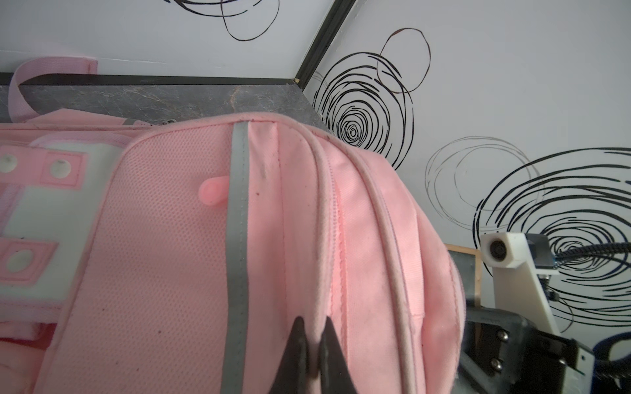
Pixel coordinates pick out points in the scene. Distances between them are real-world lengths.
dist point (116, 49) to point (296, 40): 36.1 cm
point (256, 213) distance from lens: 13.2 cm
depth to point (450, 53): 43.3 cm
